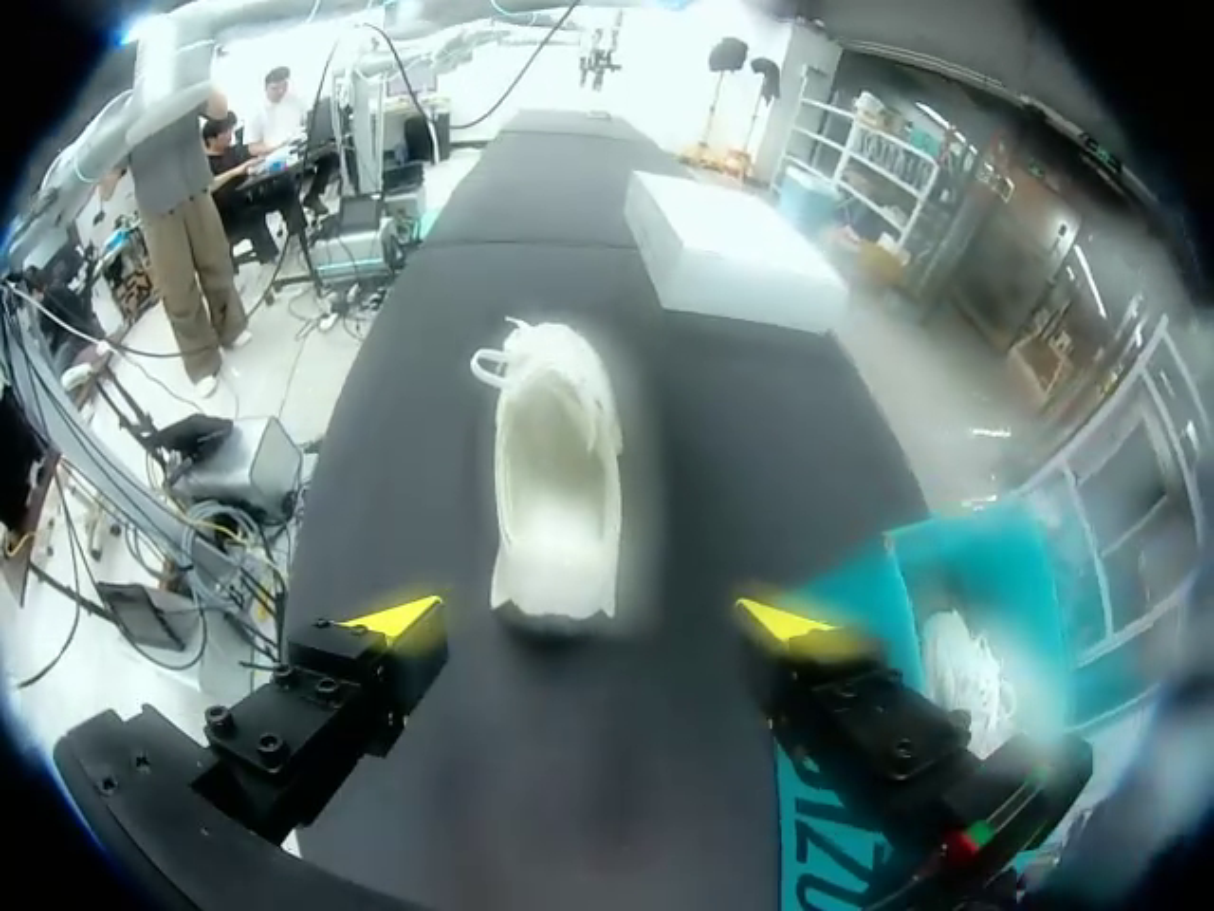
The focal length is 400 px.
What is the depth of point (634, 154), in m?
1.091
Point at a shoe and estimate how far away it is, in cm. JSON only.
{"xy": [554, 465], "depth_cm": 25.5}
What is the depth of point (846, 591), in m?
0.197
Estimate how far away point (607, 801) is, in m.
0.208
